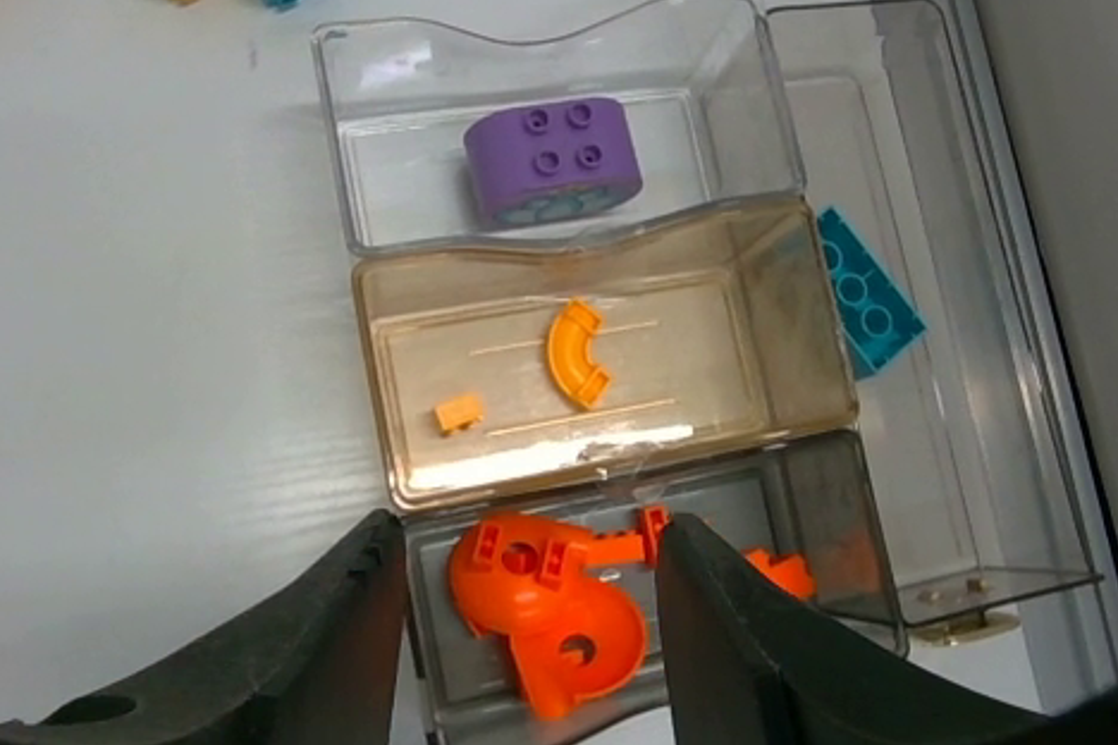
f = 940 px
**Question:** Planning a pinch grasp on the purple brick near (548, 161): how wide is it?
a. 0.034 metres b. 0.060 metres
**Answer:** b. 0.060 metres

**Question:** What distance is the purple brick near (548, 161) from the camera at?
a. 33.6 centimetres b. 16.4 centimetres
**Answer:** a. 33.6 centimetres

